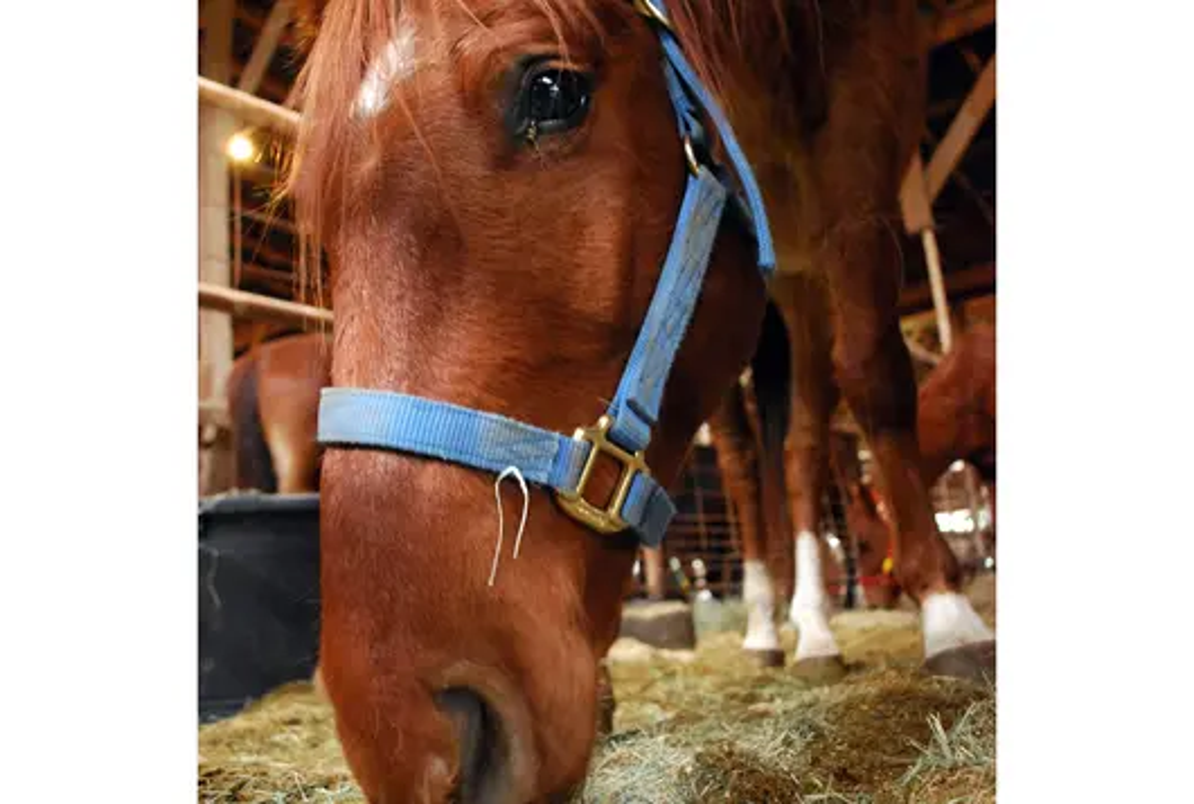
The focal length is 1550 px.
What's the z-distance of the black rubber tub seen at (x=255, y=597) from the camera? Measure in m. Roughly 2.690 m.
